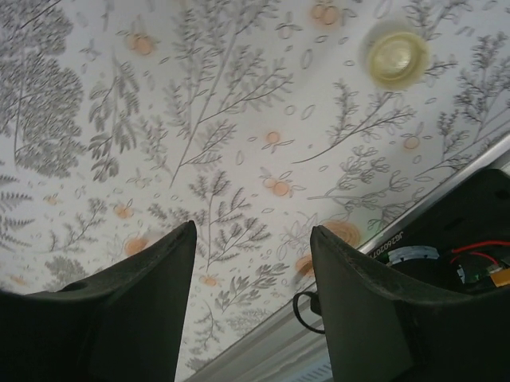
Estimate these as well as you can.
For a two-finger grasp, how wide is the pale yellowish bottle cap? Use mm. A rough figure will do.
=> approx. 32 millimetres
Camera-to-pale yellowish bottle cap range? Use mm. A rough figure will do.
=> approx. 171 millimetres
